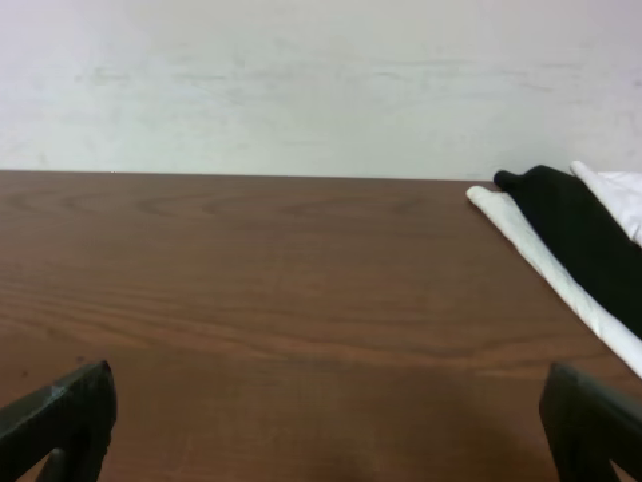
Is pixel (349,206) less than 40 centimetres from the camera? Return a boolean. False
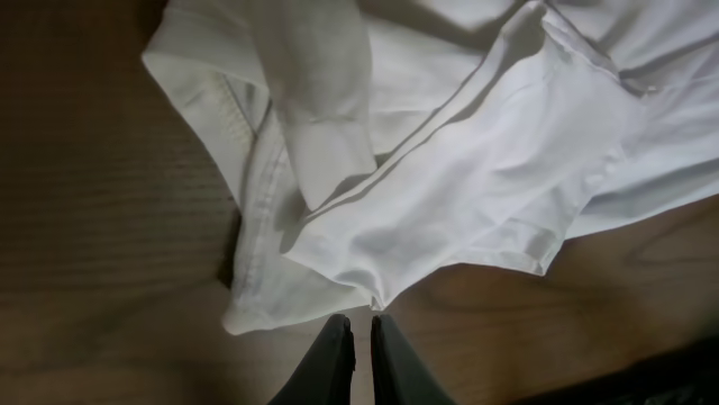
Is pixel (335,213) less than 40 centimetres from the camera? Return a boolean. True
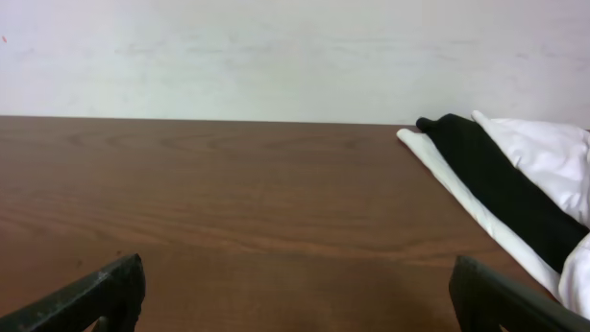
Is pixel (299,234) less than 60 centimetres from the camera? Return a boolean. True
